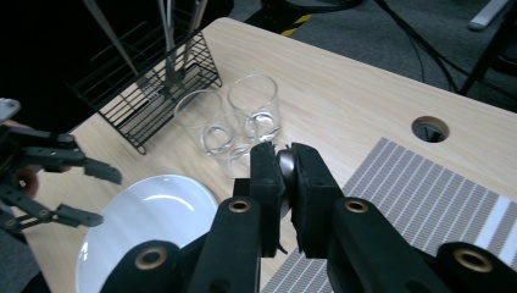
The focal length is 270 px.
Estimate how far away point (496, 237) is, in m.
0.30
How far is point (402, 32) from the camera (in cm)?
145.0
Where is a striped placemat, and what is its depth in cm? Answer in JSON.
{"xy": [440, 210], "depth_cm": 32.6}
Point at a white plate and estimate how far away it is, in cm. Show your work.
Position in the image: (164, 209)
Opposite edges: (79, 257), (208, 189)
Apparent size = sqrt((208 - 79)^2 + (257 - 189)^2) = 146 px
Actual size ≈ 19.7 cm
Distance from the camera = focal length * actual size / apparent size = 270 * 19.7 / 146 = 36.4 cm
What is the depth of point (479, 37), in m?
1.33
